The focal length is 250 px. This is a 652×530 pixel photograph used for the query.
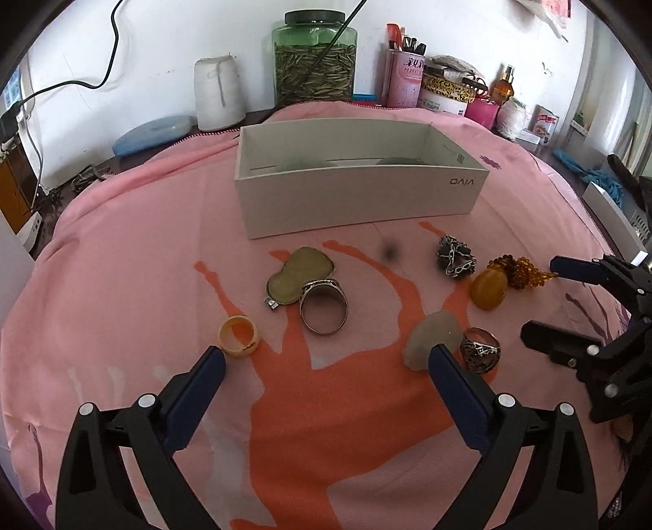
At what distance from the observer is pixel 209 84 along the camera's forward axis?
232 millimetres

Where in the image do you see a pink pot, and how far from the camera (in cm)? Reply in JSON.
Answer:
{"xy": [483, 110], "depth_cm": 33.8}

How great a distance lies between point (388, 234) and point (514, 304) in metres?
0.103

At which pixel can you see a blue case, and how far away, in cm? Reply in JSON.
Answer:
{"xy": [155, 129], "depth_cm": 27.1}

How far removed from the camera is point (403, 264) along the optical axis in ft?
0.499

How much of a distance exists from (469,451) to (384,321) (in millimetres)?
85

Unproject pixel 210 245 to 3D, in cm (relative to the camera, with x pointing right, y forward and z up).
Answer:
(-7.8, 15.4, 2.2)

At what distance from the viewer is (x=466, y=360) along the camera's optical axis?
4.31 inches

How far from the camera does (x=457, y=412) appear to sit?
0.074 m

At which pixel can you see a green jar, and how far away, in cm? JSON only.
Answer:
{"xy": [314, 65], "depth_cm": 24.4}

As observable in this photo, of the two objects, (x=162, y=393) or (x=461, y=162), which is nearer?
(x=162, y=393)

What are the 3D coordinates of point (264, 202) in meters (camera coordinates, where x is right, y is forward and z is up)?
(-0.036, 0.138, 0.044)

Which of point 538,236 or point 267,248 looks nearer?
point 267,248

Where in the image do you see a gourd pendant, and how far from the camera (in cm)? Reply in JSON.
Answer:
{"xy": [300, 275], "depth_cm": 14.1}

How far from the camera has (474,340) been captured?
0.120 meters

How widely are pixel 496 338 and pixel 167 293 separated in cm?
20.1

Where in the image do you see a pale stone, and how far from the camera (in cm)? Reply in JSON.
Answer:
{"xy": [432, 338], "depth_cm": 11.8}

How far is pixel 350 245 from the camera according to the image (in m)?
0.160

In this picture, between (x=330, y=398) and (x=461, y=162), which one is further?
(x=461, y=162)

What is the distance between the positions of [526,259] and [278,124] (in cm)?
22.2

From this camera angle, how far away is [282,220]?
15.3cm

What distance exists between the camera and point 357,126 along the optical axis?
0.647ft

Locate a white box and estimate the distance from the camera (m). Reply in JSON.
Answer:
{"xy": [359, 204], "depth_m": 0.157}
